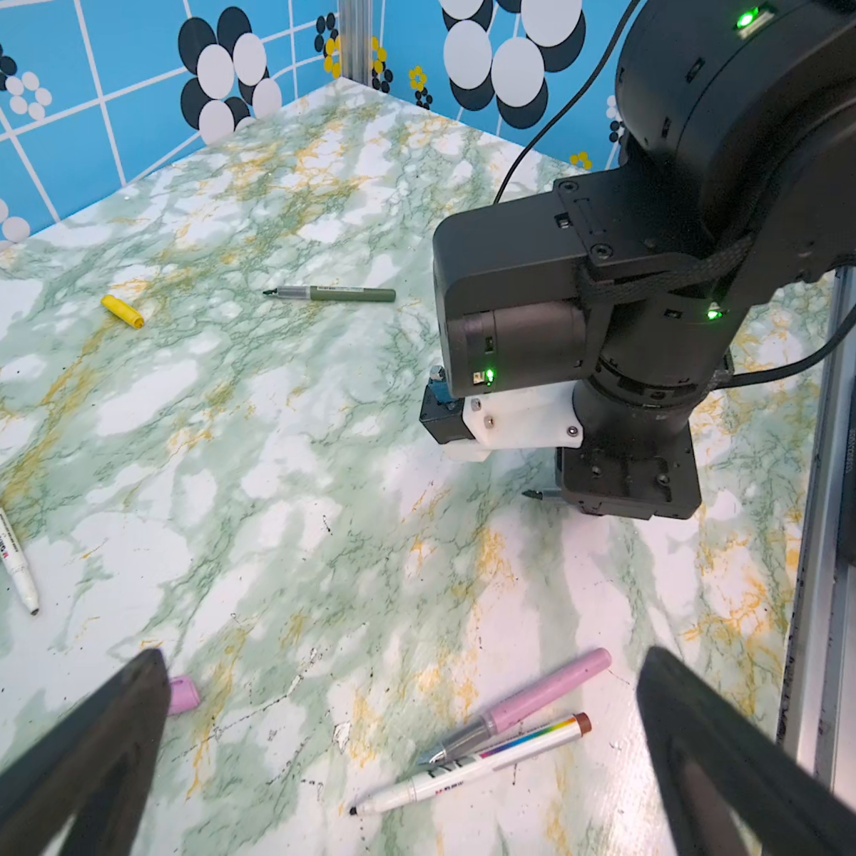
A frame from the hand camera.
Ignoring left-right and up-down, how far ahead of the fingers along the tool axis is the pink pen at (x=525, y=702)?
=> 101 millimeters.
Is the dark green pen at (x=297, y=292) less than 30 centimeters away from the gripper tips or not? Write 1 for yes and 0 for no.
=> 0
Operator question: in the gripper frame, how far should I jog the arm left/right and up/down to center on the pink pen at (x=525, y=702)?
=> Move the gripper 69 millimeters to the right and 168 millimeters down.
